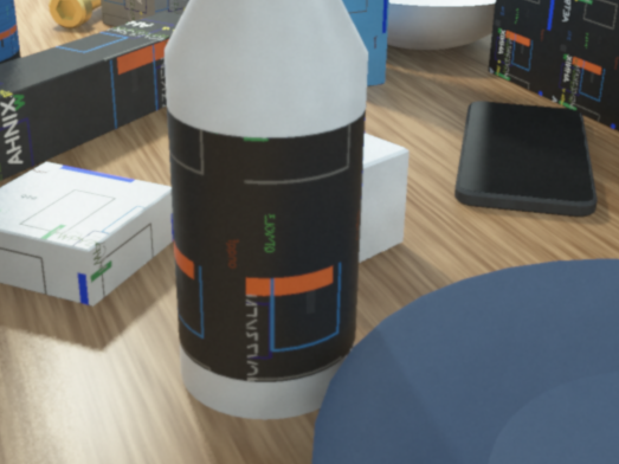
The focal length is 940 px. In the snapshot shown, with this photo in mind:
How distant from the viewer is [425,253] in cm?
42.2

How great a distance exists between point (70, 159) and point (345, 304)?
253 millimetres

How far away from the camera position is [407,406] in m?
0.300

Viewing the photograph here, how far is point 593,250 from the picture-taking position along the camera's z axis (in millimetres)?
427

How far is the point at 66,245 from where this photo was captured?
0.369 meters

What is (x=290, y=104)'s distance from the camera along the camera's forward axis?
0.875 ft

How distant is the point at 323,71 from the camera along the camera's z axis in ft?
0.878

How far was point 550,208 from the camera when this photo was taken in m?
0.458

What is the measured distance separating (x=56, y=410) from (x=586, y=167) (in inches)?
12.01

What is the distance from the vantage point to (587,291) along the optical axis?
36.1 centimetres

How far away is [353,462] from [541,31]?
41.9 cm

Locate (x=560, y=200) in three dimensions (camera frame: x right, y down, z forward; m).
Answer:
(0.123, -0.015, 0.456)

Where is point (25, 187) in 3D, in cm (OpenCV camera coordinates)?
(-12.4, -1.9, 41.6)

